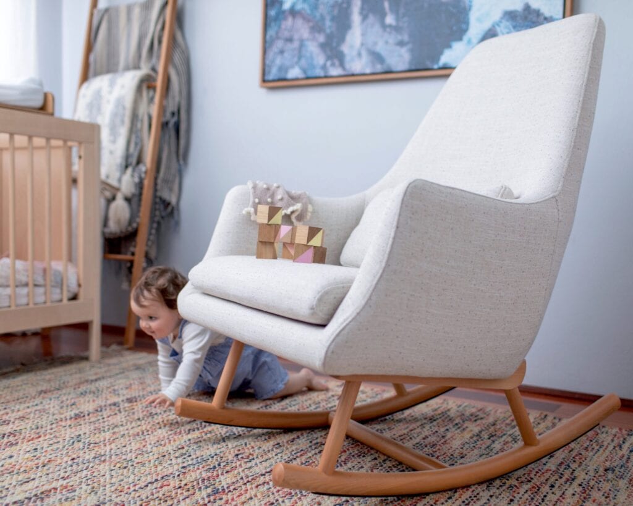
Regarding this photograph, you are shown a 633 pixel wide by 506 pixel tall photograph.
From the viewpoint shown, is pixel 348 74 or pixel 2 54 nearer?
pixel 348 74

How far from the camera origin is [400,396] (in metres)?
1.57

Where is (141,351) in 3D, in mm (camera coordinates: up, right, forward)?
(-351, -619, 2252)

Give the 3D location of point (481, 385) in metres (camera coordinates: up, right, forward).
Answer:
(-0.24, 0.29, 1.13)

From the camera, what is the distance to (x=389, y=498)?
1105mm

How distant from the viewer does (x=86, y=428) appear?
4.63ft

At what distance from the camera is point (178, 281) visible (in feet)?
5.23

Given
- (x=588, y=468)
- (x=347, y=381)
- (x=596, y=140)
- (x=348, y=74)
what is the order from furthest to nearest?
(x=348, y=74) > (x=596, y=140) > (x=588, y=468) > (x=347, y=381)

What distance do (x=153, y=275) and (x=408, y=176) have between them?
0.68 metres

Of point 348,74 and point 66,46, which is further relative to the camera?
point 66,46

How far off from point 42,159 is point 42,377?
2.78 feet

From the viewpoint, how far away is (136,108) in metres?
2.43

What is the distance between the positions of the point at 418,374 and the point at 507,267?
0.23m

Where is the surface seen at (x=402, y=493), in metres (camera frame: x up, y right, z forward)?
(-0.40, 0.14, 1.04)

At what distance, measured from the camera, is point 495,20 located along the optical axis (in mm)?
1906

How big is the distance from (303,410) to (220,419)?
283 mm

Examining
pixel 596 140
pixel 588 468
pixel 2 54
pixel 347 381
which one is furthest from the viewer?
pixel 2 54

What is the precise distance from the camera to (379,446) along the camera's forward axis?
1.26 metres

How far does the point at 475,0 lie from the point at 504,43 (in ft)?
1.82

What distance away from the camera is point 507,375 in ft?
3.71

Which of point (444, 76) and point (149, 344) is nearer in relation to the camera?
point (444, 76)

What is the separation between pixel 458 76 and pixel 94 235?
1299 millimetres

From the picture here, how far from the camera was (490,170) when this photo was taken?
4.43ft
